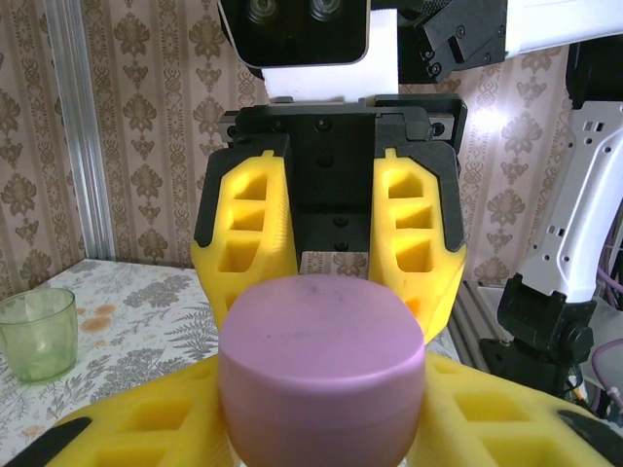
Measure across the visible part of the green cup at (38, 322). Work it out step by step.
Real size ≈ 11.0 cm
Edges: (38, 289), (38, 381)
Size in pixels = 381 - 289 = 92 px
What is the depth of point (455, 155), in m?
0.120
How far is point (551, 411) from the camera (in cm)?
6.1
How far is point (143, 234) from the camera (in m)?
0.812
